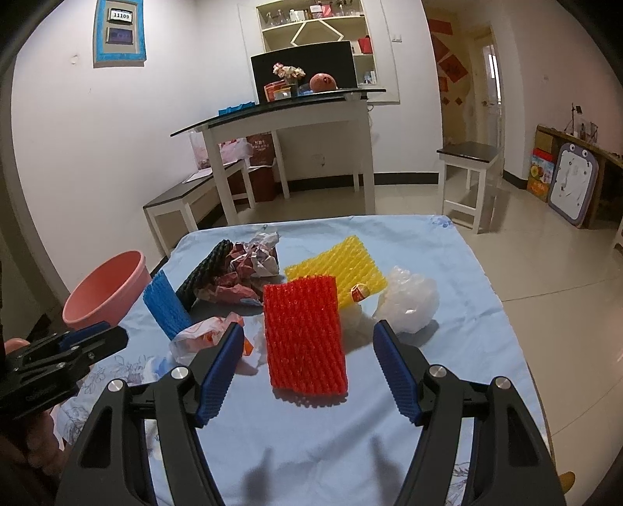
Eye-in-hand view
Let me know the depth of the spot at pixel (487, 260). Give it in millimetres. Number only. 976
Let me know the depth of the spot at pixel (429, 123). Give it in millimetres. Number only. 1595
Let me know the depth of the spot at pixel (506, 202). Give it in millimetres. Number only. 1477
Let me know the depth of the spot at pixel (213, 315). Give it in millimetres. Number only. 275
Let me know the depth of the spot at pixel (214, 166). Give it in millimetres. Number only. 879
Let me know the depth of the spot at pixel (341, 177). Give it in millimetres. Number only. 1979
